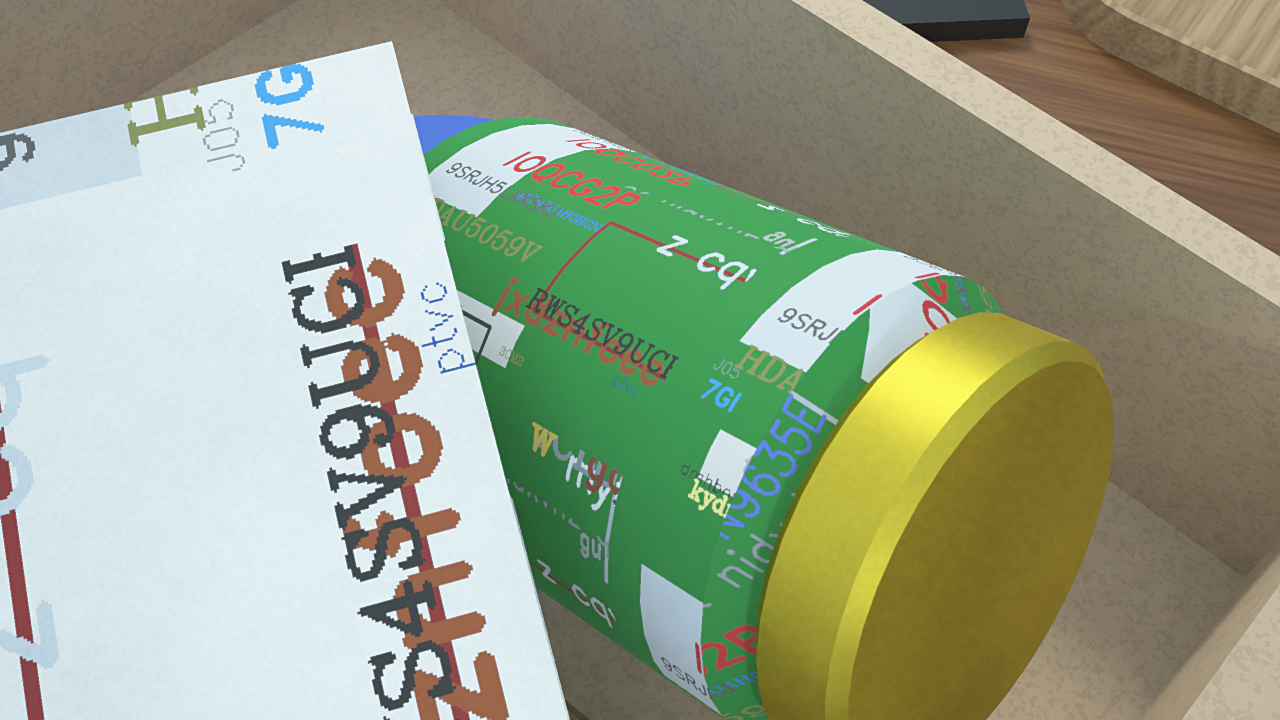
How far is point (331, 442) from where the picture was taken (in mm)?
177

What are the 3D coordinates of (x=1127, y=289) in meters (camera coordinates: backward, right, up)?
(-0.262, 0.094, 0.014)

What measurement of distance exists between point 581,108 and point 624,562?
200mm

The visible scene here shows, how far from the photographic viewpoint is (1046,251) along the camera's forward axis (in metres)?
0.271

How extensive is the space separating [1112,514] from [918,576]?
0.146 meters

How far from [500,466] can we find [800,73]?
14.6cm

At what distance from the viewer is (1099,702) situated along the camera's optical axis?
272 mm

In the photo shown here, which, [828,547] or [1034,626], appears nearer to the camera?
[828,547]

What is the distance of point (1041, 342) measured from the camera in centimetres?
17.4

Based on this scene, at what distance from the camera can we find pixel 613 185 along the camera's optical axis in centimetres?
20.8

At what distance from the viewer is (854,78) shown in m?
0.279

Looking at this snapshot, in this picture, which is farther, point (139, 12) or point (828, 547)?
point (139, 12)

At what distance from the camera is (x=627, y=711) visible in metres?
0.267

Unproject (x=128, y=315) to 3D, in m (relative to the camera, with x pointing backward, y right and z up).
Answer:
(-0.182, -0.068, 0.006)

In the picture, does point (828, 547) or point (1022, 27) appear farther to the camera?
point (1022, 27)

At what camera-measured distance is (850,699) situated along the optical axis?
0.166 m

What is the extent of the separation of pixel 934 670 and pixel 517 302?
0.077 m

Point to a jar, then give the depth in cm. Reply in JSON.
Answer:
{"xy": [766, 434], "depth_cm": 16.8}
